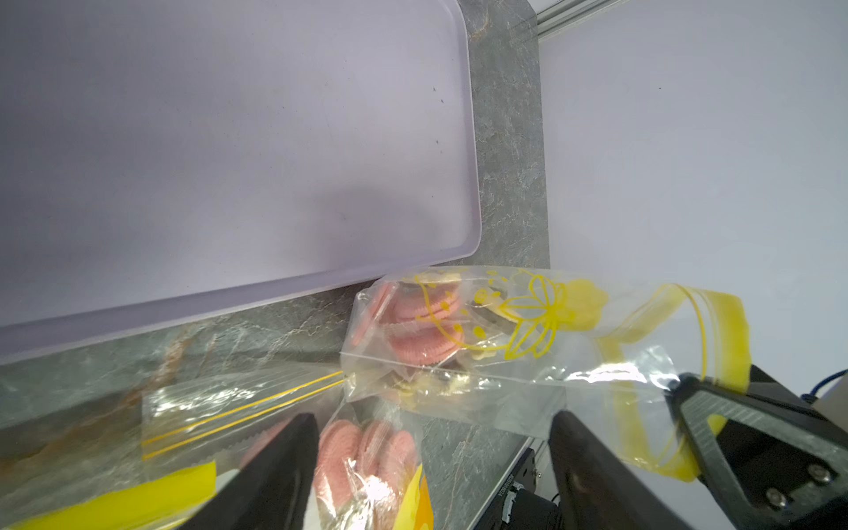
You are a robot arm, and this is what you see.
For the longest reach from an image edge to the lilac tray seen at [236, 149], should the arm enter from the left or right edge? right
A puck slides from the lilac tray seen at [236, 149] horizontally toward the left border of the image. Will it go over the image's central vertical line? no
